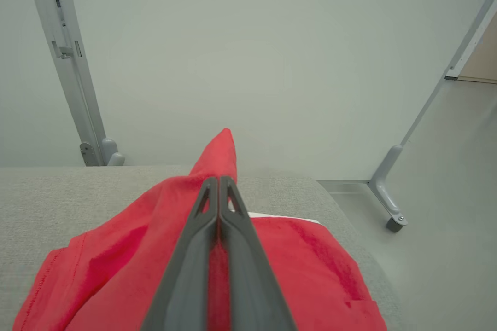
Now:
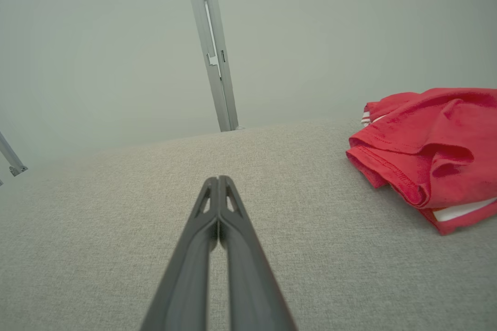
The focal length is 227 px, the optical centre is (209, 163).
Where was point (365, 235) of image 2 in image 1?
out of view
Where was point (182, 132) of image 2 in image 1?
[26, 137]
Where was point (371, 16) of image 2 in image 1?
[257, 45]
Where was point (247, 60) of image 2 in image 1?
[111, 62]
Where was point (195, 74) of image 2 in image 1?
[38, 65]
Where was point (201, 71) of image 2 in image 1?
[47, 63]
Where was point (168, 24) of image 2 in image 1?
out of view
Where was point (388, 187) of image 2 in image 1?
out of view
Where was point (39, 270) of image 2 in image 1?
out of view
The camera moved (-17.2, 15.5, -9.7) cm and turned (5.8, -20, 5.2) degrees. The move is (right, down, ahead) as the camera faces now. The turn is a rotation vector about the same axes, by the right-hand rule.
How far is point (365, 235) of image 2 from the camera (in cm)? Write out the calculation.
Match in image 1: out of view, so can't triangulate
Estimated depth ≈ 21.2 cm
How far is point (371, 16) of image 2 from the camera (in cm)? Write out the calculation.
Match in image 1: (257, 45)
Lens distortion: too large to triangulate
Estimated depth ≈ 61.6 cm
